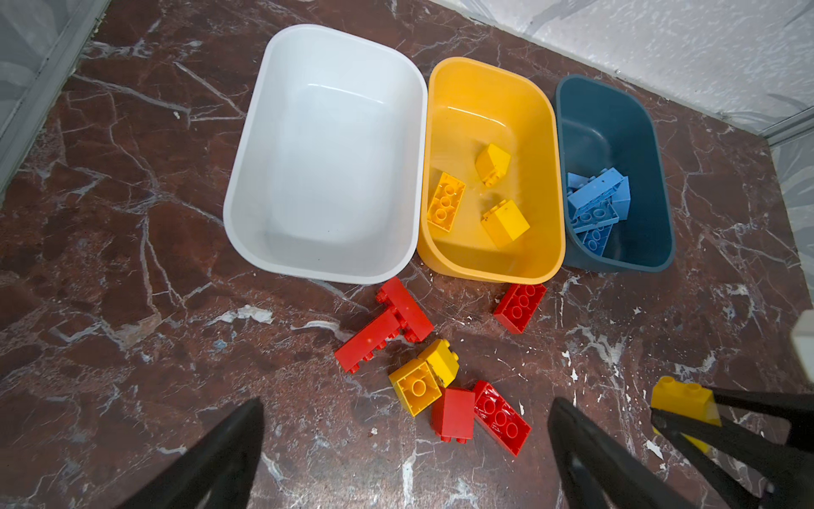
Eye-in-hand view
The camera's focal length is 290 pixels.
If the yellow brick at pixel (442, 359) were in the middle of the frame, which direction, left or right, would the camera turn to put the marble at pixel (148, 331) there instead?
left
For someone standing behind the camera and facing the same way, is the yellow lego at pixel (688, 400) to their left or right of the marble?
right
Which way would you flick the yellow brick at pixel (442, 359), right or left from the camera's view, to widen its gap to the yellow lego at pixel (688, 400)?
left
